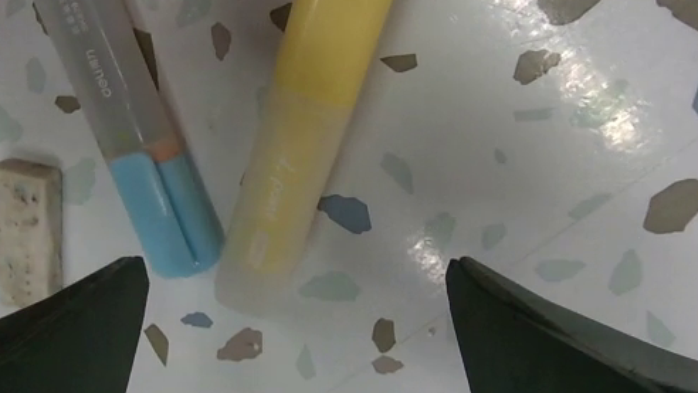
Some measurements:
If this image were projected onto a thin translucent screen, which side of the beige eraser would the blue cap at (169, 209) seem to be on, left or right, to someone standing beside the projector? right
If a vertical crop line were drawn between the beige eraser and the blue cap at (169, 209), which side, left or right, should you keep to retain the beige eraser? left
